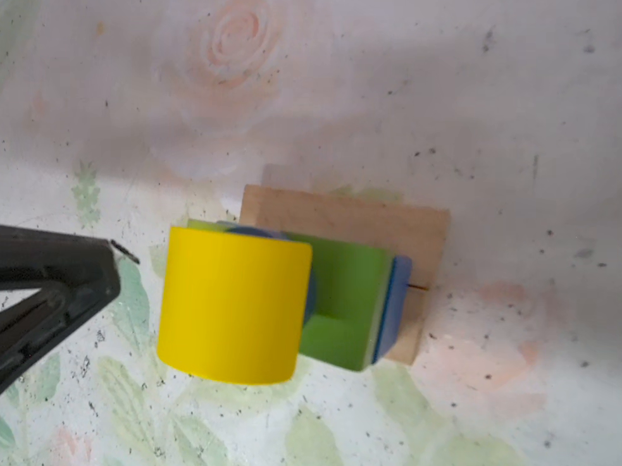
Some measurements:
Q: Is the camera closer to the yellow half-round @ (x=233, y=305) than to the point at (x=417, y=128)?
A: yes
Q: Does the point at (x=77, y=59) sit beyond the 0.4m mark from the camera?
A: no
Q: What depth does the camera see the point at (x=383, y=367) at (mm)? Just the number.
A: 167
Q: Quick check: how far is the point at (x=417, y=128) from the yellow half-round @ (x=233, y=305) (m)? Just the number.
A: 0.11
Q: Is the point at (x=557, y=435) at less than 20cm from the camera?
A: yes
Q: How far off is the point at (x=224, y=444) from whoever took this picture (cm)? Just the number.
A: 19
